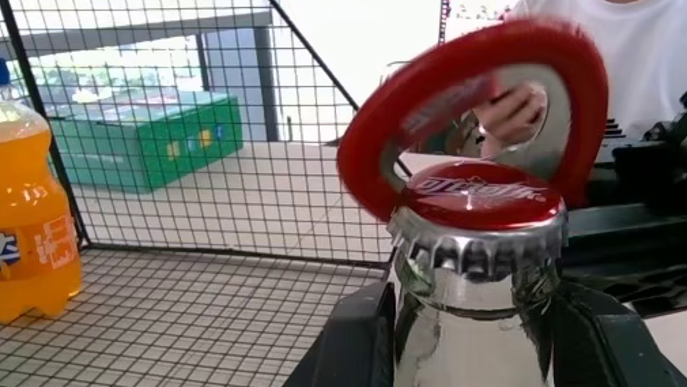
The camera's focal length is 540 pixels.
Prompt: Before I do anything, I need to know how wide the cap @ (472, 218) is. Answer in inches. Tell me briefly.
Response: 1.0in or so.

Prompt: Estimate the true distance between the cap @ (472, 218) and the red bottle opener @ (449, 79). Answer in inches. Answer in a sentence.
Response: They're about 0.7in apart.

